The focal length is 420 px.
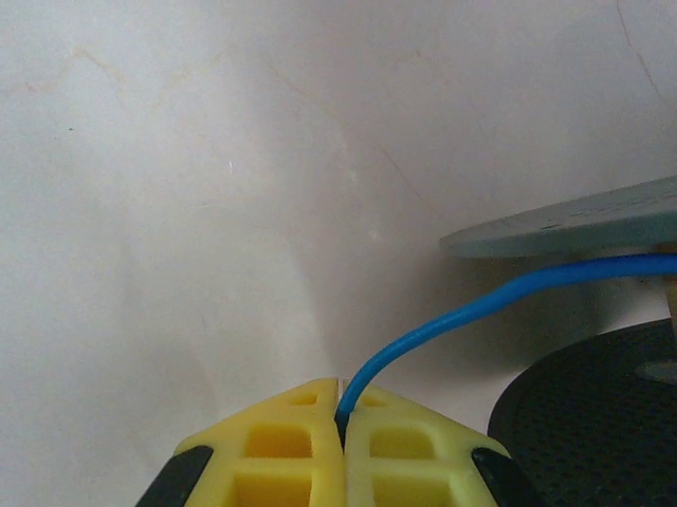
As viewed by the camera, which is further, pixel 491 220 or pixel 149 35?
pixel 491 220

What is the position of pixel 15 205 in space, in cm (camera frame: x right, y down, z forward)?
(-8.9, -1.3, 11.4)

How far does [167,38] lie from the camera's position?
13.2 centimetres

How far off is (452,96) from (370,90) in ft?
0.12

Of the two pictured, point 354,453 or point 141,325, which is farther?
point 141,325

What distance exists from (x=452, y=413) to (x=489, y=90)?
0.442ft

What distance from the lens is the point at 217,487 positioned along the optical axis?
55 millimetres

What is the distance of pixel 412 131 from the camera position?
16.2 centimetres

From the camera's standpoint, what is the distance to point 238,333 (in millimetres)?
134

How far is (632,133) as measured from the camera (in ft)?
0.68

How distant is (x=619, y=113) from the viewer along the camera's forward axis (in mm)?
206

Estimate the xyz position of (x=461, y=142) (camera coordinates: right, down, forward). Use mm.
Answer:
(51, -46, 170)

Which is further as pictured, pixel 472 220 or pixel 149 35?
pixel 472 220

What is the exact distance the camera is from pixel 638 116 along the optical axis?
211 mm

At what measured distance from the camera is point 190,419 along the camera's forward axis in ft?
0.42

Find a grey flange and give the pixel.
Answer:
(570,227)

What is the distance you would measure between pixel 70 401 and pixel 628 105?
0.883ft

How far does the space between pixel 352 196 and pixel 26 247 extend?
0.10 meters

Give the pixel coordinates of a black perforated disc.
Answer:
(592, 421)
